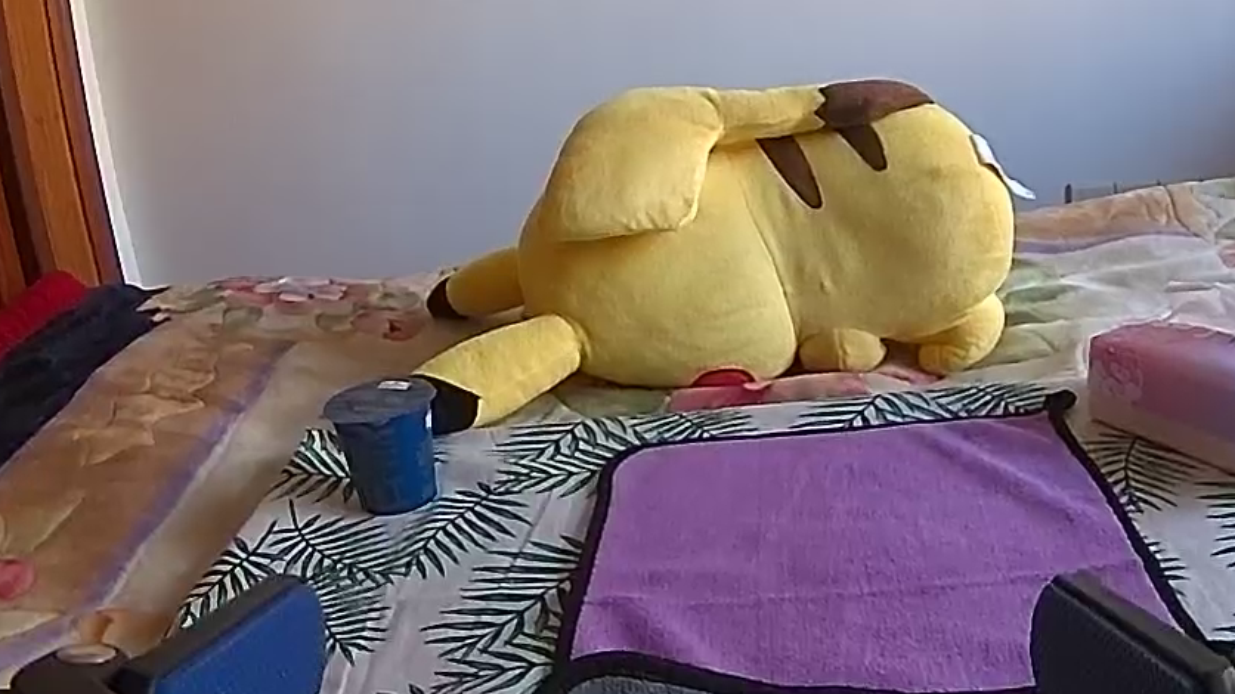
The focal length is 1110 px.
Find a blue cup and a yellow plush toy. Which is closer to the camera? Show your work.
Blue cup: at (387, 443), depth ≈ 60.5 cm
Yellow plush toy: at (763, 238), depth ≈ 79.7 cm
Comparison: 60.5 < 79.7
Closer to the camera: blue cup
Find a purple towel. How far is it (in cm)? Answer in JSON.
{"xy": [823, 558], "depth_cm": 52.7}
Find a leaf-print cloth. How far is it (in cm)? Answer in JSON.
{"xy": [421, 570], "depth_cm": 56.0}
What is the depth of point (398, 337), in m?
0.951
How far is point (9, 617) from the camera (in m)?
0.522
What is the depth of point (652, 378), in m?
0.790
